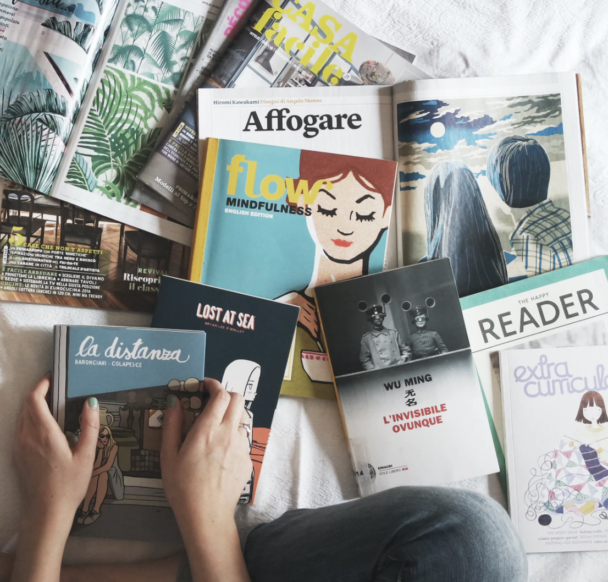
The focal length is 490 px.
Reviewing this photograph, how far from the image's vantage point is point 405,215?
698 mm

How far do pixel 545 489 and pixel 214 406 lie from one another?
47 centimetres

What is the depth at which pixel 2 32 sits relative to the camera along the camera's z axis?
26.0 inches

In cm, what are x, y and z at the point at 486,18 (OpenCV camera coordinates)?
(28, -41, 73)

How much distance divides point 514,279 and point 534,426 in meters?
0.21

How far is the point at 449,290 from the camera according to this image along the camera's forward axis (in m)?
0.68

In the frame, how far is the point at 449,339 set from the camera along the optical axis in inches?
26.9

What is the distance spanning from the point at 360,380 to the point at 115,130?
49 cm

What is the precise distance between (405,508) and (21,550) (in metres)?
0.46

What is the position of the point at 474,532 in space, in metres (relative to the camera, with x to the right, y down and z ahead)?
(0.19, 0.27, 0.54)

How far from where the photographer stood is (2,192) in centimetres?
67

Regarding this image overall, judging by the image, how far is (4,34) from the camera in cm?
66

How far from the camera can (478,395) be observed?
26.9 inches

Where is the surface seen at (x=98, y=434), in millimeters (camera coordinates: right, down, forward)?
(-262, 183, 619)

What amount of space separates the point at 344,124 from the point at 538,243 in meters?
0.33

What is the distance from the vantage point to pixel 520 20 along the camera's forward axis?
2.41 feet

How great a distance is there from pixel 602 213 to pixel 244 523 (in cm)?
68

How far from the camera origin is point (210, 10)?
70 cm
